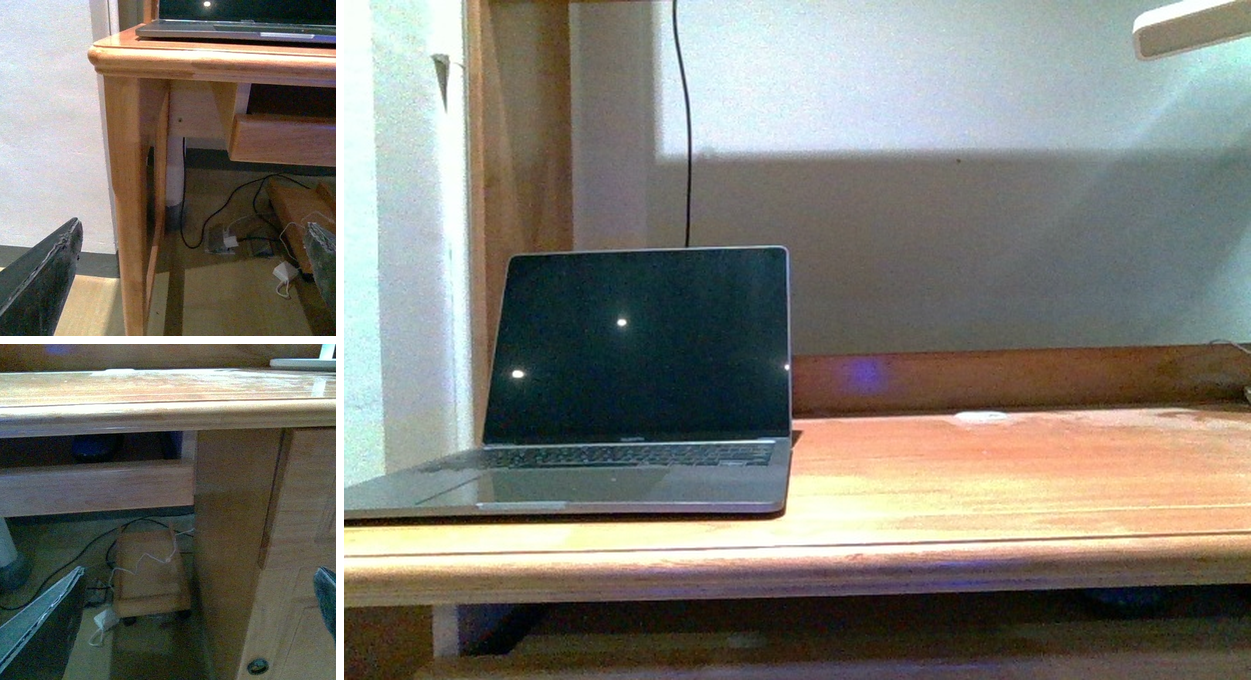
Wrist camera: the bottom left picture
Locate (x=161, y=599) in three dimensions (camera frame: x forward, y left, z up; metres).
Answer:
(1.024, 0.024, -0.321)

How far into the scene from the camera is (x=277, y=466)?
0.323m

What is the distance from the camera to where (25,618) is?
2.87 inches

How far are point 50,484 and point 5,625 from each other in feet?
0.784

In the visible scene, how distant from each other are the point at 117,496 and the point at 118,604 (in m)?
0.803

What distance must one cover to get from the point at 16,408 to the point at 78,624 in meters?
0.235

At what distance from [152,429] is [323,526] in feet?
0.840

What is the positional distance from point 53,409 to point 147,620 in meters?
0.928

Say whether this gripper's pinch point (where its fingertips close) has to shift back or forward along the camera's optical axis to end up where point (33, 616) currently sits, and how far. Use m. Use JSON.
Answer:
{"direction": "back", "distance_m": 0.026}

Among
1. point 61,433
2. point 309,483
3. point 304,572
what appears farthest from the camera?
point 304,572

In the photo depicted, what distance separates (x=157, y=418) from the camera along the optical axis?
0.860ft

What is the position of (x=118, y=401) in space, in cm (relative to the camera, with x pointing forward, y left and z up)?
(26.8, 4.7, 10.5)

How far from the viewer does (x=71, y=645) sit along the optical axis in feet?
0.293

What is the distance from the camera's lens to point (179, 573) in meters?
1.138

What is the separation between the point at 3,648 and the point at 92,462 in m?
0.254

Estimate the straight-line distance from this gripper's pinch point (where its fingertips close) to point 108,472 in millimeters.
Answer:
213

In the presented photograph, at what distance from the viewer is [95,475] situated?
28.9cm

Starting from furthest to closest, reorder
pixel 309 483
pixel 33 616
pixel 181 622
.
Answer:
pixel 181 622, pixel 309 483, pixel 33 616

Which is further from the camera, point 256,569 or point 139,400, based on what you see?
point 256,569

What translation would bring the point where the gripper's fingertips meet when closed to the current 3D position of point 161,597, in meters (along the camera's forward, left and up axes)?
(0.927, 0.035, -0.293)

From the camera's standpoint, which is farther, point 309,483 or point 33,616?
point 309,483

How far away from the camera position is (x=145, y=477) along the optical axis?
0.296 meters

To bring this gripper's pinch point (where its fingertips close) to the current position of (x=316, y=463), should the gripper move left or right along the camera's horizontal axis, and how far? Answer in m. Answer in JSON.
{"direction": "right", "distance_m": 0.157}

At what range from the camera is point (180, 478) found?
301mm

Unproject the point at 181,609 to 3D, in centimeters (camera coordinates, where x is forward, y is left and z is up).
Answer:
(101.6, -4.8, -35.8)

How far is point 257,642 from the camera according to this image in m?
0.486
